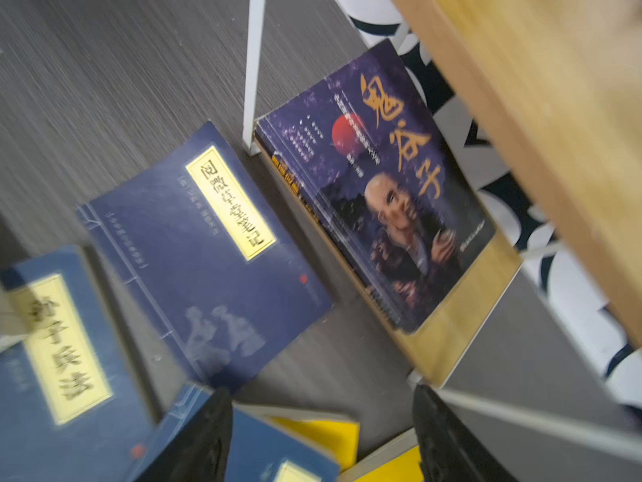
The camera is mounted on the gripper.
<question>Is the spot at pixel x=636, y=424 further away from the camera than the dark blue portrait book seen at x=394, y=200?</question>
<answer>yes</answer>
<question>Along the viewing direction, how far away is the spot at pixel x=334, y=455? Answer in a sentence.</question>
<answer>The distance from the camera to the spot at pixel x=334, y=455 is 22.3 centimeters.</answer>
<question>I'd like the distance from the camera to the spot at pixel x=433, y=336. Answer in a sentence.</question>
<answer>The camera is separated from the spot at pixel x=433, y=336 by 25.9 centimeters.</answer>
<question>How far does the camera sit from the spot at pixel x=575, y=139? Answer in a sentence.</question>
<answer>From where the picture was taken, the spot at pixel x=575, y=139 is about 10.4 centimeters away.</answer>
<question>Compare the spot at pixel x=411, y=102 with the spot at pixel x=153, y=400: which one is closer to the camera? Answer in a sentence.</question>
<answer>Depth-wise, of the spot at pixel x=411, y=102 and the spot at pixel x=153, y=400, the nearer is the spot at pixel x=153, y=400.</answer>
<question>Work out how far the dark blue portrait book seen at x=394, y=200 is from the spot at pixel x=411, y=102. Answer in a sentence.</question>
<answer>The spot at pixel x=411, y=102 lies at a distance from the dark blue portrait book seen at x=394, y=200 of about 9.1 centimeters.</answer>
